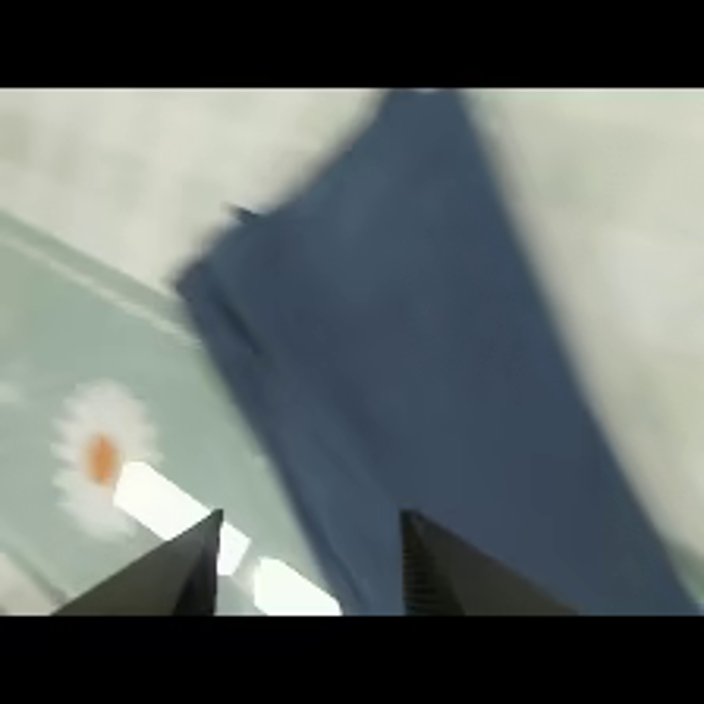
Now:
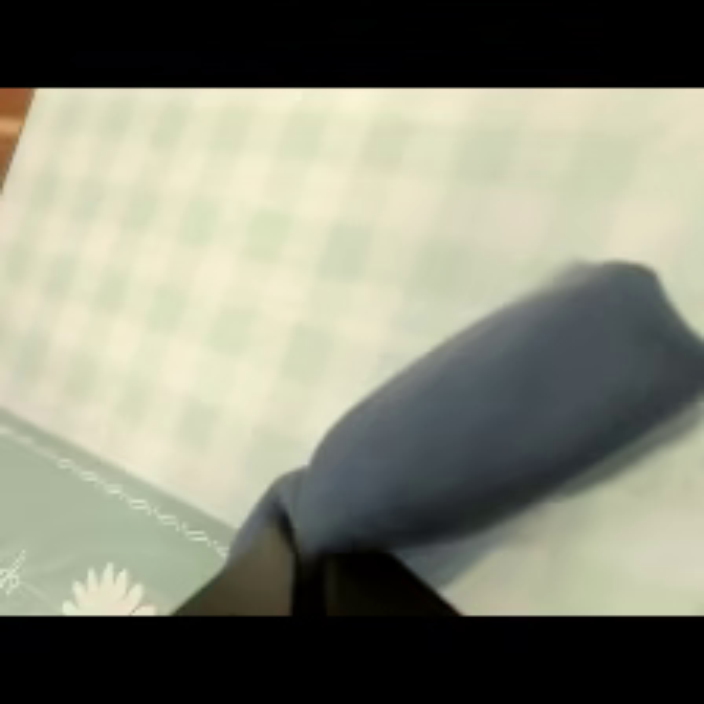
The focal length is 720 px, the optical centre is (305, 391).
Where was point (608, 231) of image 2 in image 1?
out of view
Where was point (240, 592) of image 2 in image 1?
on the gripper
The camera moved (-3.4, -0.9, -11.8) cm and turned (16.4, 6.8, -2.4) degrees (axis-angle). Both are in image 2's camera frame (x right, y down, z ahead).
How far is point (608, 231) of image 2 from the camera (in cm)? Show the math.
In image 1: out of view, so can't triangulate
Depth: about 42.7 cm
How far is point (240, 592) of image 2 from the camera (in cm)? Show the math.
In image 1: it moves with the camera, so can't triangulate
Depth: about 13.9 cm
